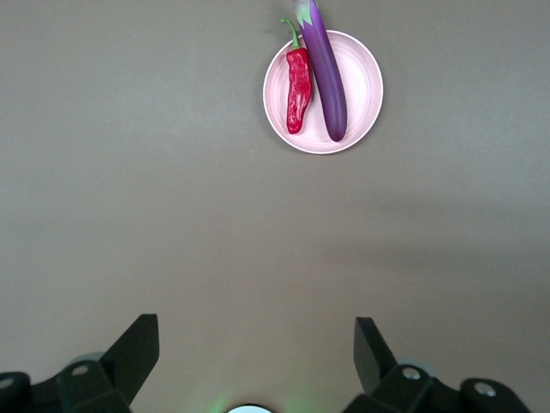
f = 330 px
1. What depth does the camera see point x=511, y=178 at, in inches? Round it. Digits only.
23
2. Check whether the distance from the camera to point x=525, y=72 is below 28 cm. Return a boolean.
False
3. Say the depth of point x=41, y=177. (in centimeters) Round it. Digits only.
64
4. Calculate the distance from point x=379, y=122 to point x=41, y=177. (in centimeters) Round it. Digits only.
64
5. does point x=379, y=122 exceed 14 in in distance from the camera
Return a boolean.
True
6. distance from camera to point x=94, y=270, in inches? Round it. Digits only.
26
